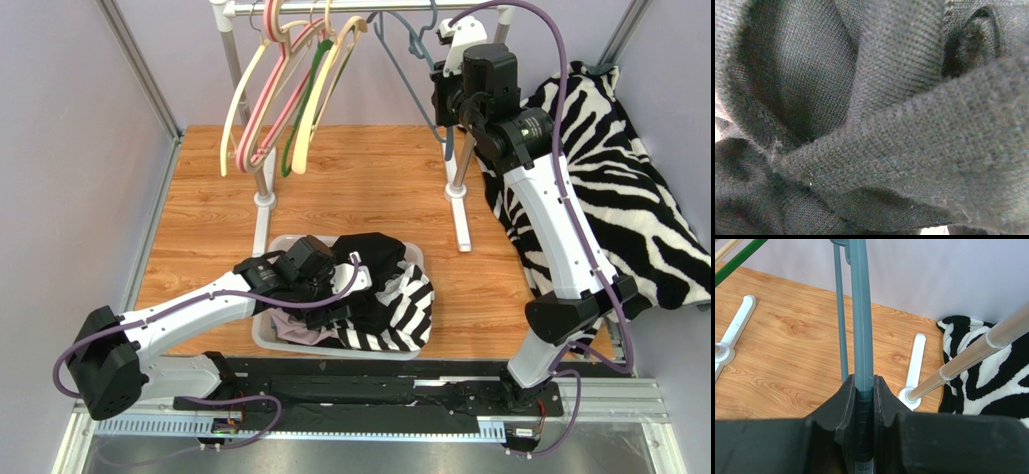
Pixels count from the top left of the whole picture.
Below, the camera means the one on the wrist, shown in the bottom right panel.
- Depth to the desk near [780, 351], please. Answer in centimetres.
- 57.5 cm.
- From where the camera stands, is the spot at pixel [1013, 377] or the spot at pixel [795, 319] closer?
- The spot at pixel [1013, 377].
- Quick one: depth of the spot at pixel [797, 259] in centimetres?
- 56.9 cm.
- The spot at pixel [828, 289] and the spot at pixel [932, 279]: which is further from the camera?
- The spot at pixel [828, 289].
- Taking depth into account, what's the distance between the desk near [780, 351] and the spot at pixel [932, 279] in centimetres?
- 43.9 cm.
